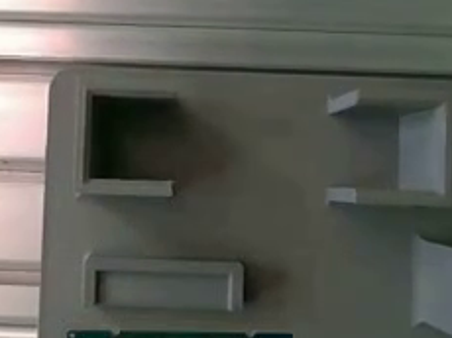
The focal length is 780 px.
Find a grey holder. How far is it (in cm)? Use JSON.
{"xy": [417, 118], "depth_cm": 27.3}
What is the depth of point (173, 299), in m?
0.280
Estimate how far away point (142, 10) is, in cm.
30.4
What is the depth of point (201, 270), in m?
0.278
